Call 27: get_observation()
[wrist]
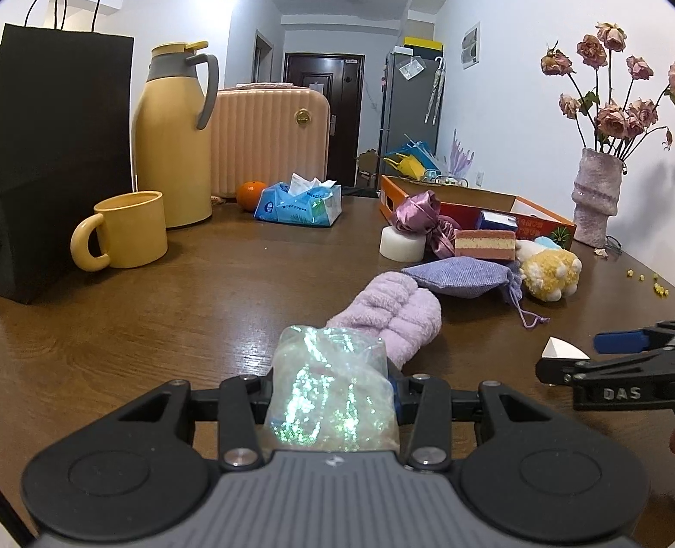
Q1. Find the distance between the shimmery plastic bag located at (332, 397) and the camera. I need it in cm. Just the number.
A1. 9.2

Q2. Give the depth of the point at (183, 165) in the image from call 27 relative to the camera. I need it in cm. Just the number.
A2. 44.9

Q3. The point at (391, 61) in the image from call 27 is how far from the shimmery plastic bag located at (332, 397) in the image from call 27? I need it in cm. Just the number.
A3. 338.6

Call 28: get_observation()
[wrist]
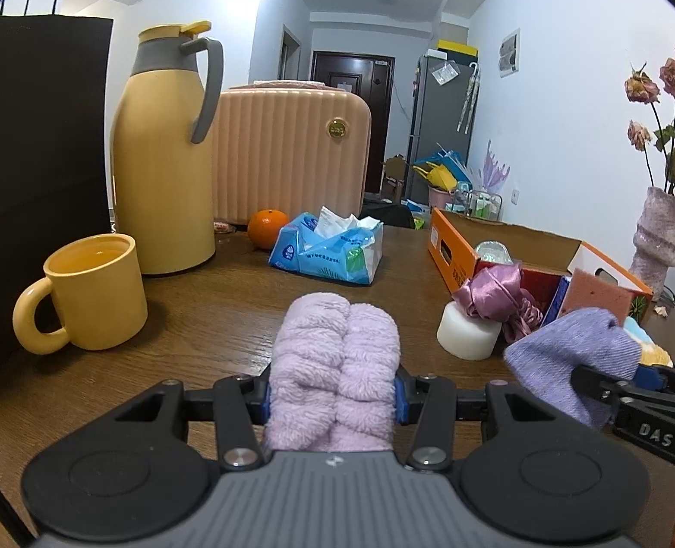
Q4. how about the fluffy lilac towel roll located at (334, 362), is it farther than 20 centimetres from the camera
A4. no

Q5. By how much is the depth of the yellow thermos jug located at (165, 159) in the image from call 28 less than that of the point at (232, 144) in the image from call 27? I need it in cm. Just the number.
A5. 28.5

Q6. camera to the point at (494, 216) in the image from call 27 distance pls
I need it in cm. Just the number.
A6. 40.7

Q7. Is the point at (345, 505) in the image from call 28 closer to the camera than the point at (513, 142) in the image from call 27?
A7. yes

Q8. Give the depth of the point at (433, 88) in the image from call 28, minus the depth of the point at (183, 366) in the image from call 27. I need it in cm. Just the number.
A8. 237.4

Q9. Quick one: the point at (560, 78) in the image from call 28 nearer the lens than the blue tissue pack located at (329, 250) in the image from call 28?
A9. no

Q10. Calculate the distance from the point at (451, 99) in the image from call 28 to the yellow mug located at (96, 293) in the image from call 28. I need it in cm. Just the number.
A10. 317.9

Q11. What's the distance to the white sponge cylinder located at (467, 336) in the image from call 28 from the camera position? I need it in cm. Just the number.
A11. 27.0

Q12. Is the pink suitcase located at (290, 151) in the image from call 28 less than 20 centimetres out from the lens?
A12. no

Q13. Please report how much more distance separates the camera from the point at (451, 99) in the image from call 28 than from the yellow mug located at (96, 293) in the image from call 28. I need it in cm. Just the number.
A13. 238.9

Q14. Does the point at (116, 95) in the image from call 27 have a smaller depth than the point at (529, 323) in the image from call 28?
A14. no

